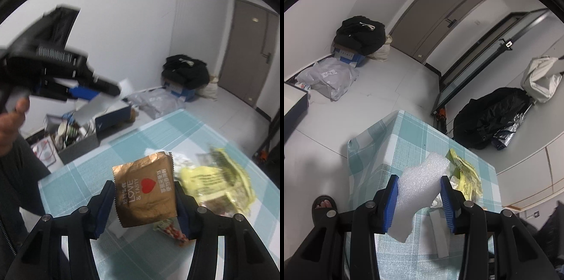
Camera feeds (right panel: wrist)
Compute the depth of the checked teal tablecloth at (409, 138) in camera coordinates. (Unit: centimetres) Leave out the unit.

28.4

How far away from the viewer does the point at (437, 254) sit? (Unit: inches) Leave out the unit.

6.7

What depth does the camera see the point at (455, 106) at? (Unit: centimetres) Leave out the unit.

119.2

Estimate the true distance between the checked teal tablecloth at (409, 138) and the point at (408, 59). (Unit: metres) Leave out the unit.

2.083

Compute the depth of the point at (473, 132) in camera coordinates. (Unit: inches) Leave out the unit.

24.7

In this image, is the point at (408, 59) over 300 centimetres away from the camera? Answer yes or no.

No.

